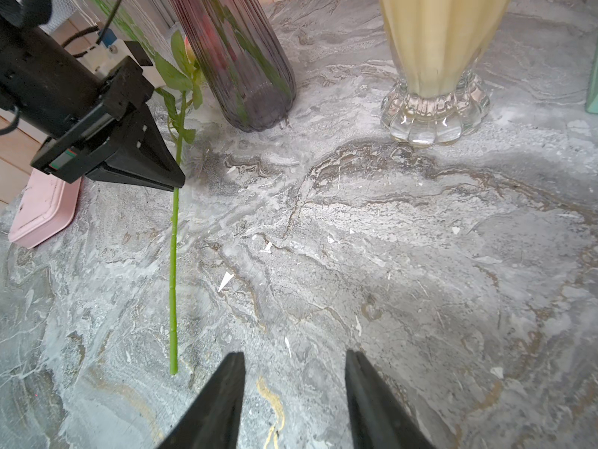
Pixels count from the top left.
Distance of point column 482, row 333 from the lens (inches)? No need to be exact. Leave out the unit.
6
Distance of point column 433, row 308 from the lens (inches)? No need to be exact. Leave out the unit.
7
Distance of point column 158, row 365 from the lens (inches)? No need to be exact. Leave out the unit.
9
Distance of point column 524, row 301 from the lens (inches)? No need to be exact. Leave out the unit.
6
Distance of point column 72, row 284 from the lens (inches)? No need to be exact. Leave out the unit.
12
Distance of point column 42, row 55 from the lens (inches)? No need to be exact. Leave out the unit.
6
